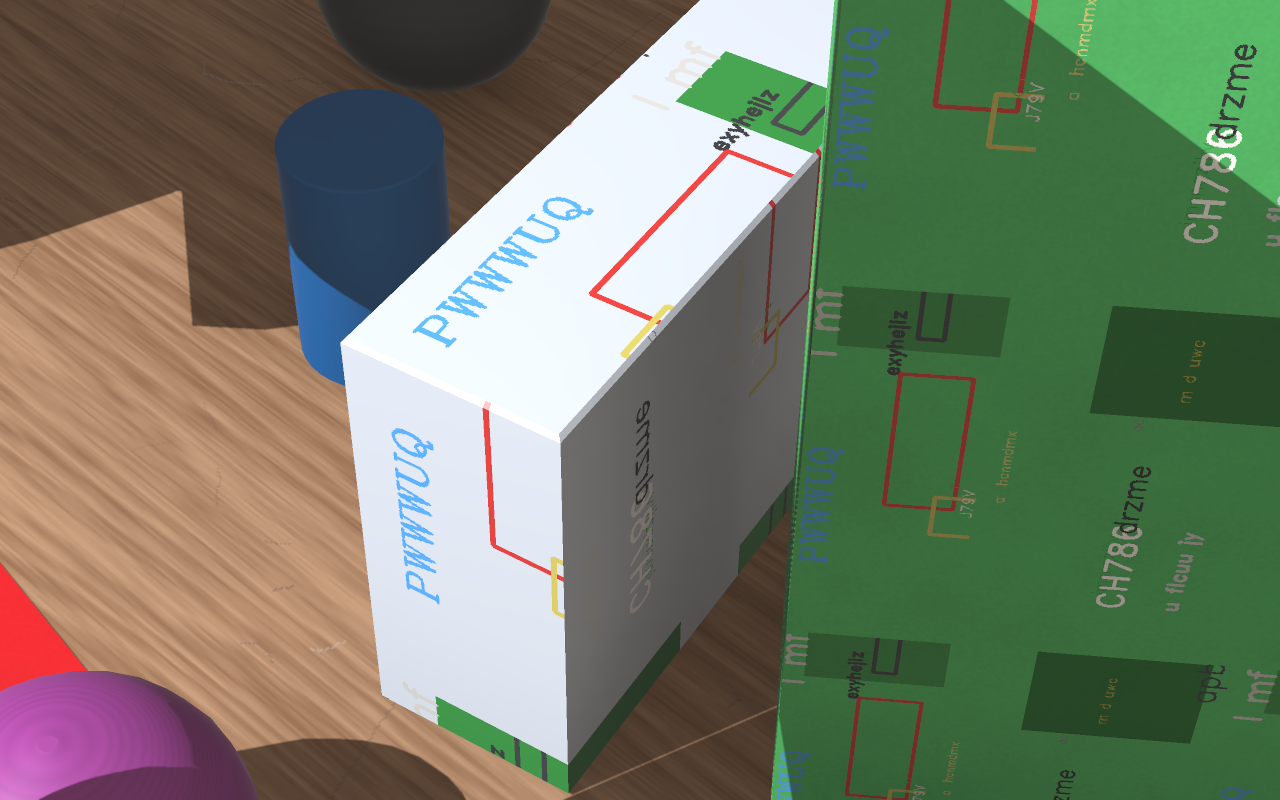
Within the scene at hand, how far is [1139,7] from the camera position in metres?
0.259

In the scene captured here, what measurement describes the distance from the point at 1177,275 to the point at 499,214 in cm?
12.0

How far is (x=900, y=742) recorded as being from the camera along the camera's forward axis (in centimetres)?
36.2

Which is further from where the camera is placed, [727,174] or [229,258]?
[229,258]

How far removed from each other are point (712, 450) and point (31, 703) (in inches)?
4.80

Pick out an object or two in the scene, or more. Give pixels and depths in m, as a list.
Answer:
- cylinder (357, 209): 0.425 m

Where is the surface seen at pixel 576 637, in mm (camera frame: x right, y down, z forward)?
(-10, 39, 361)

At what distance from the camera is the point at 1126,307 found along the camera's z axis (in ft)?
0.956

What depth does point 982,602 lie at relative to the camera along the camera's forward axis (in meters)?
0.336

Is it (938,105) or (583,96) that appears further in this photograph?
(583,96)

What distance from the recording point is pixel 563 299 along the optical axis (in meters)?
0.346

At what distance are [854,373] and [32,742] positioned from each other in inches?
5.21

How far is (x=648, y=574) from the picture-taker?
380 millimetres

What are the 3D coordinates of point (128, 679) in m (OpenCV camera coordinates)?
(-0.080, 0.044, 0.343)

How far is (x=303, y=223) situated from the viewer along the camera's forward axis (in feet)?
1.419

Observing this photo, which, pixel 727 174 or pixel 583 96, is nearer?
pixel 727 174

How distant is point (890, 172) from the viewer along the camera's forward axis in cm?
28.0

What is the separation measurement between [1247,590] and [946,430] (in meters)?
0.056
